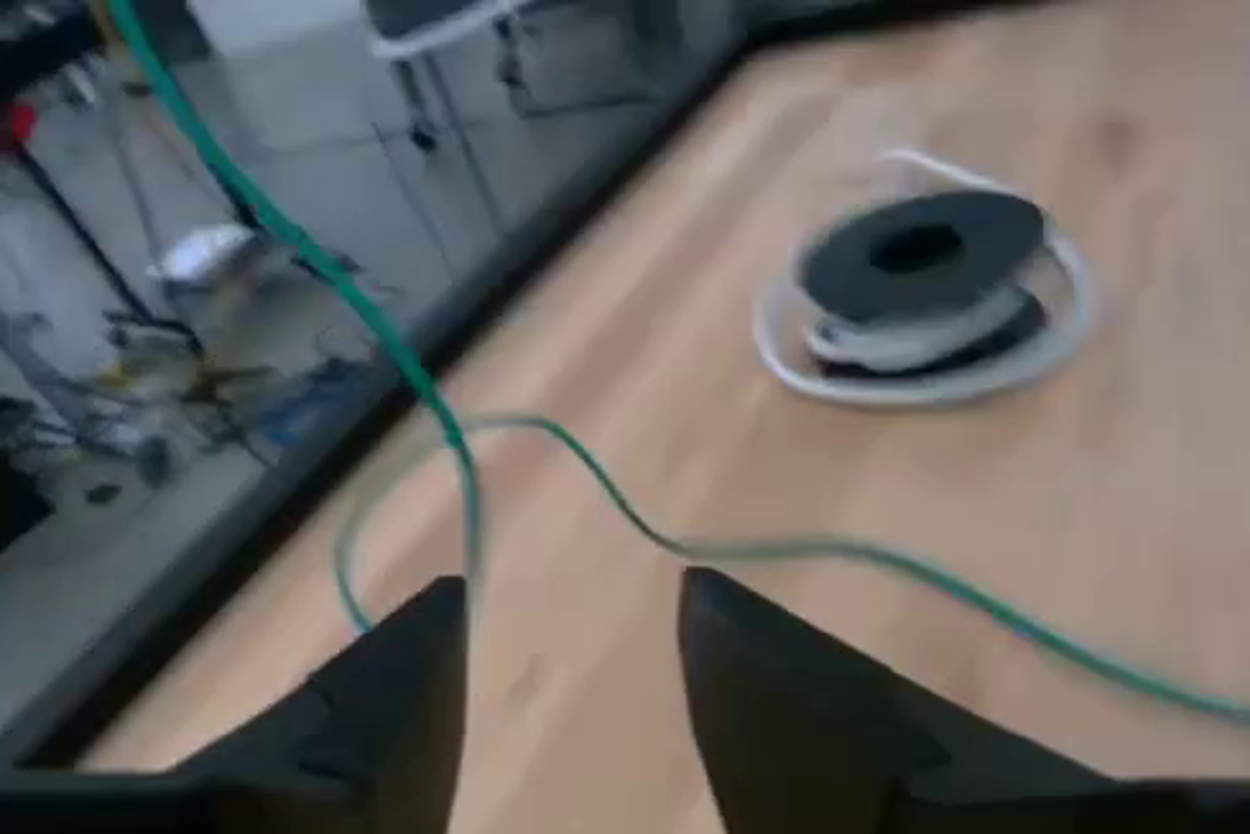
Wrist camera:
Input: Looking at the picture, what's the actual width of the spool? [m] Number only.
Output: 0.075
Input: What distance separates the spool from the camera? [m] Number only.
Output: 0.226
